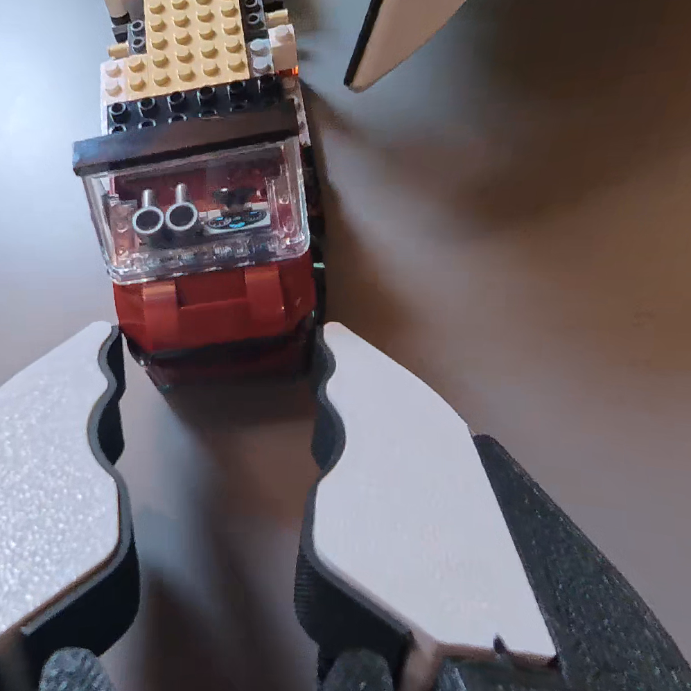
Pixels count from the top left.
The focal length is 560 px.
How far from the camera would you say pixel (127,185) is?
119 millimetres
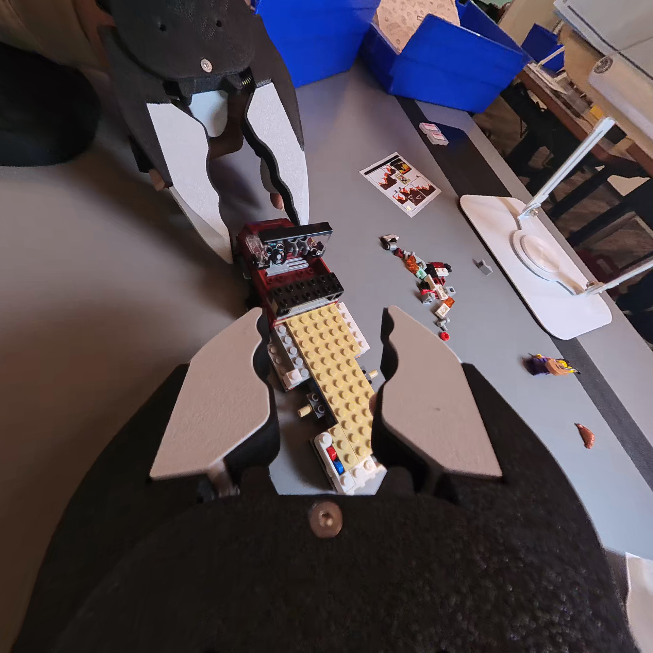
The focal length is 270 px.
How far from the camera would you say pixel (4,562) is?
110 millimetres
